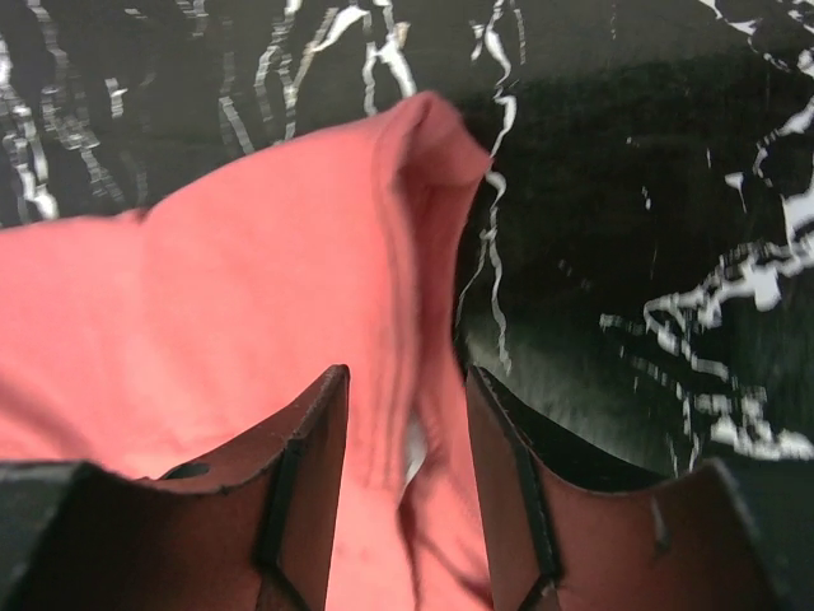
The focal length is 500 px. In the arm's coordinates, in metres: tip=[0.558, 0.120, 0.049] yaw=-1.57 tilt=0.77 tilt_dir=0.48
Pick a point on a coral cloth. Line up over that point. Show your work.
Coral cloth: at (159, 330)
Spot straight below the gripper: (439, 351)
Offset right in the image ~ -0.133 m
Offset up in the image ~ -0.004 m
Image right, in the arm's axes = (cos(yaw), sin(yaw)) = (cos(-1.57), sin(-1.57)) = (0.001, -1.000)
Image up, in the arm's axes = (-sin(yaw), cos(yaw)) = (1.000, 0.001)
Move = offset right * image right + offset up * image up = -0.133 * (0.001, -1.000) + (-0.004) * (1.000, 0.001) = (-0.004, 0.133) m
Goal = tip + move = (0.558, 0.120) + (-0.004, 0.133) = (0.554, 0.253) m
Distance to move = sqrt((-0.004)**2 + 0.133**2) = 0.133 m
Lined up to begin with (within 0.02 m)? 0.133 >= 0.02, so no
